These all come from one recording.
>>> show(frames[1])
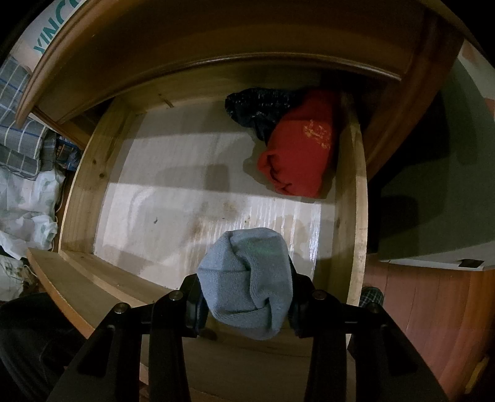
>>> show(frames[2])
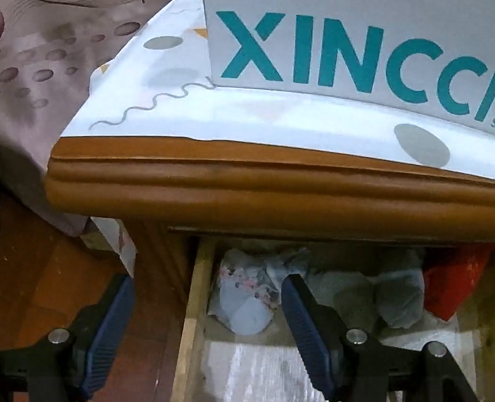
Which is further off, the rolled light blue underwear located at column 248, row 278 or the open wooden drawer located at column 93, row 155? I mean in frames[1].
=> the open wooden drawer
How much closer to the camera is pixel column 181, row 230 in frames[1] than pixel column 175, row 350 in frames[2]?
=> 0.278 m
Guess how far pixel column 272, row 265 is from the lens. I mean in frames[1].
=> around 0.084 m
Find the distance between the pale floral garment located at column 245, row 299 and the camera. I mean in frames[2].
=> around 0.263 m
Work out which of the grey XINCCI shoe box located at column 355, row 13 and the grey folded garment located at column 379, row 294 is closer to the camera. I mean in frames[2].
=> the grey XINCCI shoe box
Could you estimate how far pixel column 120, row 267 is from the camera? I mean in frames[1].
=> around 0.218 m
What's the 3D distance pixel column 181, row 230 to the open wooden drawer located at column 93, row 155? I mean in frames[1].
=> around 0.200 m
